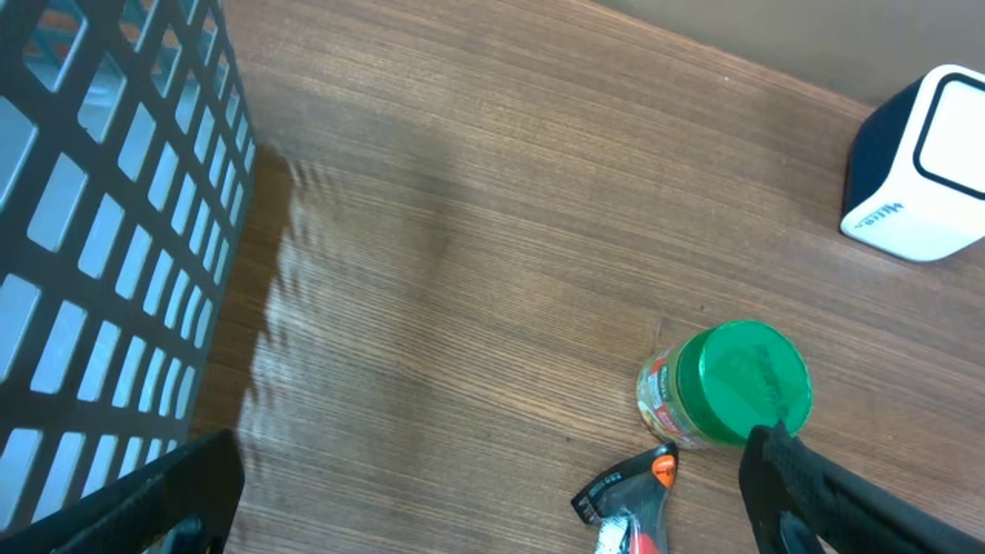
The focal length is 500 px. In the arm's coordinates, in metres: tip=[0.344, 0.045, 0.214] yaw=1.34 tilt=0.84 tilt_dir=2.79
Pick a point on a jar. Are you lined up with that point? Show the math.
Jar: at (724, 383)
Spot straight below the gripper: (438, 468)
Error right in the picture ≈ 0.138 m
Error up in the picture ≈ 0.041 m
Picture right, in the arm's axes = (cos(yaw), sin(yaw)) = (cos(1.34), sin(1.34)) = (0.229, 0.973)
Picture up, in the arm's axes = (-sin(yaw), cos(yaw)) = (-0.973, 0.229)
Move = error right · picture right + error up · picture up = 0.138 · (0.229, 0.973) + 0.041 · (-0.973, 0.229) = (-0.008, 0.144) m
Goal = tip + move = (0.344, 0.045) + (-0.008, 0.144) = (0.336, 0.189) m
Length of the move = √((-0.008)² + 0.144²) = 0.144 m
Lined up (within 0.02 m)? 0.144 ≥ 0.02, so no
